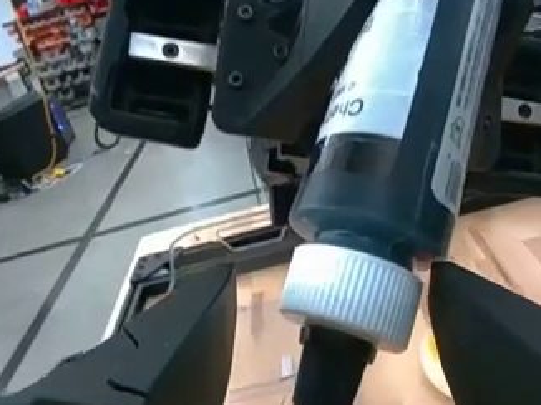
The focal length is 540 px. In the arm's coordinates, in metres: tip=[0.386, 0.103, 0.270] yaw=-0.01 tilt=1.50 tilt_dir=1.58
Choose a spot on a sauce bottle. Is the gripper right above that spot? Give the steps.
Sauce bottle: pixel (399, 151)
Spot straight below the gripper: (336, 281)
Offset right in the picture ≈ 0.018 m
Offset up in the picture ≈ 0.004 m
Picture right, in the arm's axes = (cos(yaw), sin(yaw)) = (cos(-0.01), sin(-0.01)) = (1.000, -0.010)
Picture up, in the arm's axes = (-sin(yaw), cos(yaw)) = (0.010, 1.000)
Move = offset right * picture right + offset up * picture up = 0.018 * (1.000, -0.010) + 0.004 * (0.010, 1.000) = (0.018, 0.004) m
New position = tip + move = (0.386, 0.103) + (0.018, 0.004) = (0.404, 0.107) m
Distance to move = sqrt(0.018^2 + 0.004^2) = 0.018 m
Lined up (within 0.02 m)? 0.018 < 0.02, so yes
